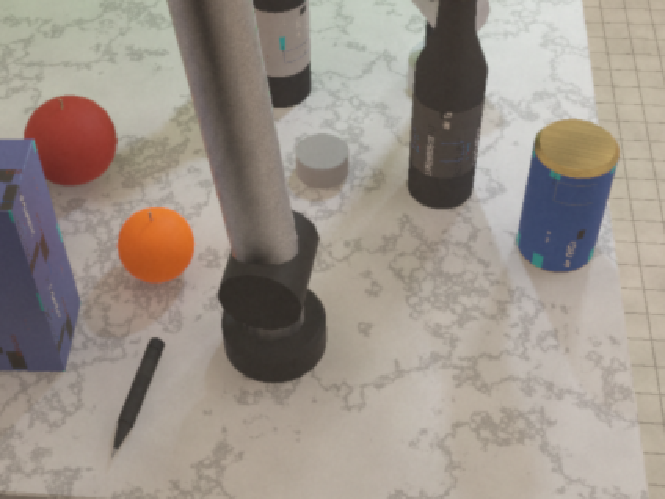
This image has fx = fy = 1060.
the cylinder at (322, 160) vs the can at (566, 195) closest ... can
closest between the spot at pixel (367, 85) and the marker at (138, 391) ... marker at (138, 391)
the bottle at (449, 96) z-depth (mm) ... 853
